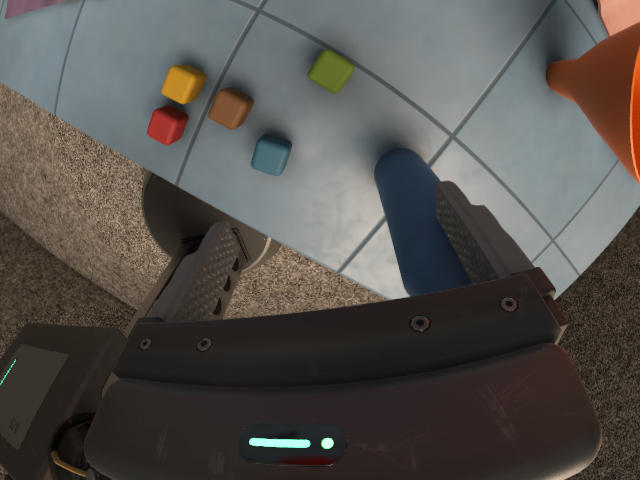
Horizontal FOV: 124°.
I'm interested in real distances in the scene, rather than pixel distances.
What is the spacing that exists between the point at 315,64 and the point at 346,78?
0.03 meters

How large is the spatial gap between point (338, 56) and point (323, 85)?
3.0 centimetres

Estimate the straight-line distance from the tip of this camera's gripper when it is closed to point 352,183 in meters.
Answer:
0.18

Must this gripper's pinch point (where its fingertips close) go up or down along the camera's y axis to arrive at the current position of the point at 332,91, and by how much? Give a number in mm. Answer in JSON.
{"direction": "up", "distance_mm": 121}

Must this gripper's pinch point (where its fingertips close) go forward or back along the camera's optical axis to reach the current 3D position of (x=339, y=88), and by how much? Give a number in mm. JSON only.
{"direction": "forward", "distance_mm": 86}

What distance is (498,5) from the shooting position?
0.642ft

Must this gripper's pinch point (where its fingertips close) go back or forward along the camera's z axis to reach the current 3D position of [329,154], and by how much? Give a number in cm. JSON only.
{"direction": "forward", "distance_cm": 15.4}

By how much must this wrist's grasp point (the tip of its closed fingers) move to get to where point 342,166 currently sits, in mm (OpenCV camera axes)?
(19, -68, 160)

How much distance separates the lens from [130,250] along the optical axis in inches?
52.36

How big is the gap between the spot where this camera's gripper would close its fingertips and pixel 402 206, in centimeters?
7.5

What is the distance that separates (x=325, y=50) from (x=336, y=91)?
3.9 centimetres

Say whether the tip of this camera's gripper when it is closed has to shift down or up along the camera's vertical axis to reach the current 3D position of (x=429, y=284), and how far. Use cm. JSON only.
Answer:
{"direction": "down", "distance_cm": 3.5}

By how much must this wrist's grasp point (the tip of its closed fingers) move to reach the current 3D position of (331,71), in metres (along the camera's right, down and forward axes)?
(0.004, -0.135, 0.077)

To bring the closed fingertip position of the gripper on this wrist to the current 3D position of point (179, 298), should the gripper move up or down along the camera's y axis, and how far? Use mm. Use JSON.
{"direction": "down", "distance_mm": 35}

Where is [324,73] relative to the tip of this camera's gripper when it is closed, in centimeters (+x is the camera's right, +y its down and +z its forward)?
(-0.2, -13.4, 7.8)

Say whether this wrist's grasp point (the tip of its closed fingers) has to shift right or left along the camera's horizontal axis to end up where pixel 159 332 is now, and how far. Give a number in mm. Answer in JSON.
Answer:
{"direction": "left", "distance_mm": 51}

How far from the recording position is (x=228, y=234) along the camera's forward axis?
0.15m

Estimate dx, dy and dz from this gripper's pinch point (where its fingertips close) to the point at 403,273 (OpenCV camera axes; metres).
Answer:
(0.045, 0.032, 0.019)

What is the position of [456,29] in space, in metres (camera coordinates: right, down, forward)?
(0.136, -0.210, 0.220)

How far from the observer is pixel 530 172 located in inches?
11.58
